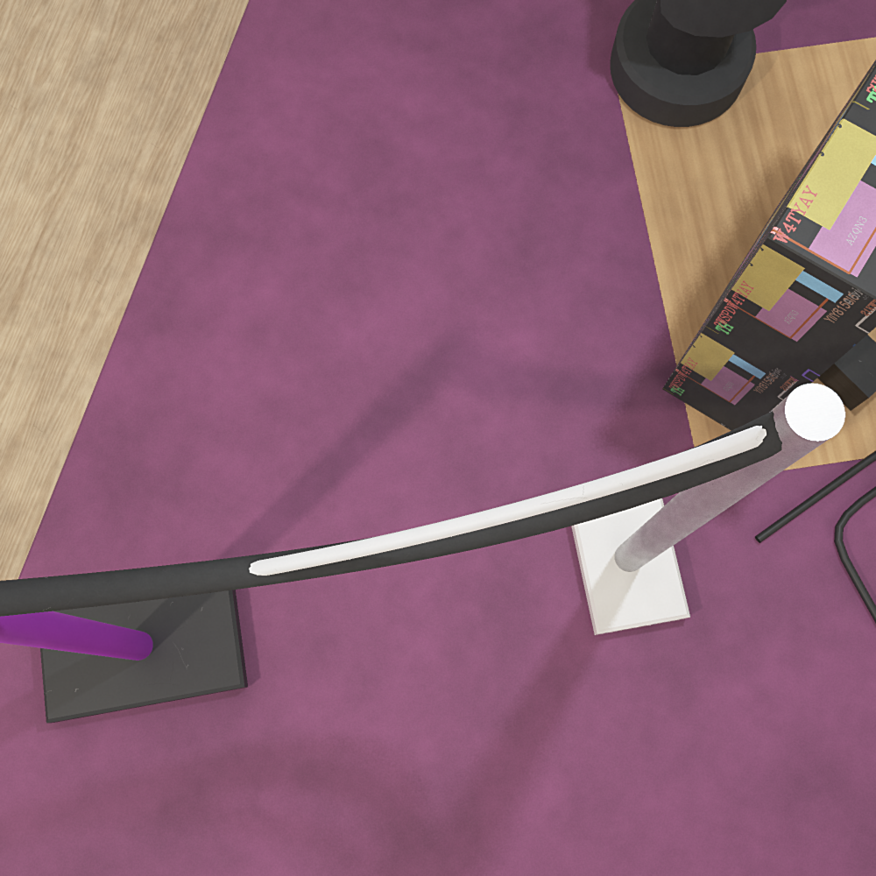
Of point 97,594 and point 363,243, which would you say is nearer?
point 97,594

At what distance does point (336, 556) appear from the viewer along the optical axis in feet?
1.336

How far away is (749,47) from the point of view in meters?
0.689

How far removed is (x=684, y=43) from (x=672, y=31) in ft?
0.037

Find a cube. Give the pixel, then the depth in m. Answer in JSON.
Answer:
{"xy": [853, 374], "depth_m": 0.638}

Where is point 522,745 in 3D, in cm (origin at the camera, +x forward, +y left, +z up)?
(61.4, -5.0, -18.3)

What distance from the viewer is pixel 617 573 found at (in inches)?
24.57

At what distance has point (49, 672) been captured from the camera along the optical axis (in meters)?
0.612

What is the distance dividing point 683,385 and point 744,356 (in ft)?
0.274

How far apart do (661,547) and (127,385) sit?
359 millimetres

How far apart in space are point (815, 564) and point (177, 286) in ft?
1.469

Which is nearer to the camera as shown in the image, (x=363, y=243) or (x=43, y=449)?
(x=363, y=243)

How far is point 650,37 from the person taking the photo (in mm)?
681

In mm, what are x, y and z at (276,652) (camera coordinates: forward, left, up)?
(629, 98, -130)

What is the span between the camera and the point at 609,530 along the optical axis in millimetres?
631

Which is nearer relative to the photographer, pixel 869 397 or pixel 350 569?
pixel 350 569

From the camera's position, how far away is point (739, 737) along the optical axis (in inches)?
24.19

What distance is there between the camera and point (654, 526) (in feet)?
1.660
